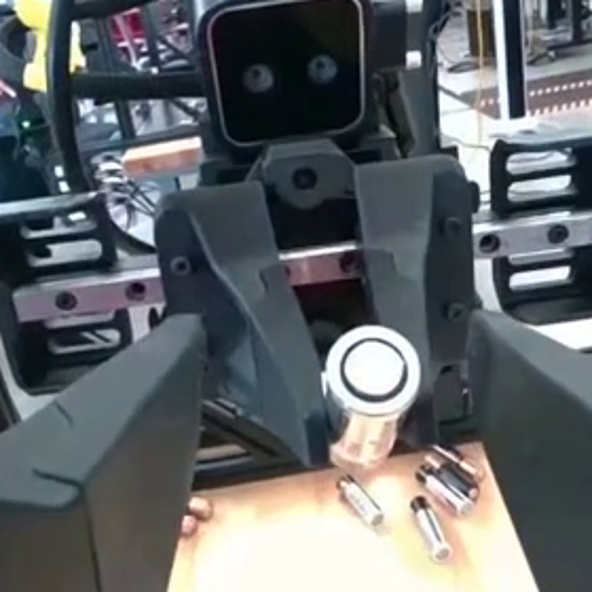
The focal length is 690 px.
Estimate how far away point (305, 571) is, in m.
0.475
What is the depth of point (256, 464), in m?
0.572
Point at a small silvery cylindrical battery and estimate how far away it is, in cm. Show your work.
Position in the image: (371, 375)
Edge pixels: (326, 398), (415, 398)
Size in the image = 415 - 326 = 89 px
True size ≈ 1.4 cm
Depth = focal length * true size / size in the image = 690 * 1.4 / 89 = 10.9 cm
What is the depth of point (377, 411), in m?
0.103
